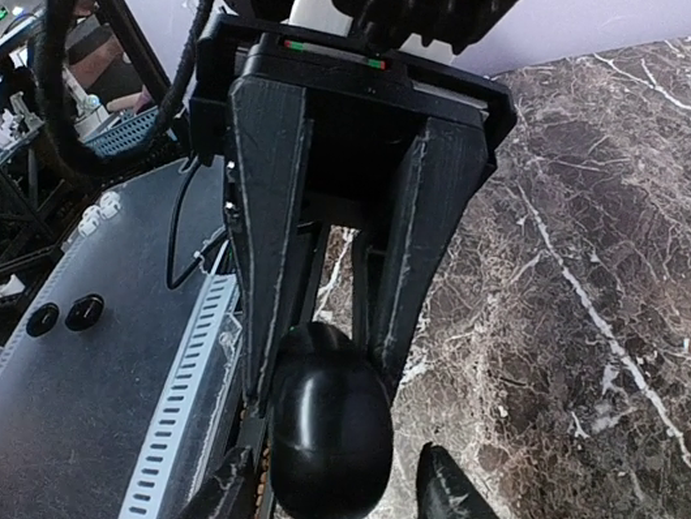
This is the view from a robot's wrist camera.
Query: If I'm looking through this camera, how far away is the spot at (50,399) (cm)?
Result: I'd estimate 38.7 cm.
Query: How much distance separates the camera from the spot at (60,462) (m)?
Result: Its depth is about 0.318 m.
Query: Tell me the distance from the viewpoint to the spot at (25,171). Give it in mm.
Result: Its depth is about 2774 mm.
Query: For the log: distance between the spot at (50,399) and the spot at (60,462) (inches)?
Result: I get 3.8 in.
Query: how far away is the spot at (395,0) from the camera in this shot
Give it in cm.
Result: I'd estimate 7.7 cm.
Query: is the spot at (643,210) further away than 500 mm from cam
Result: No.
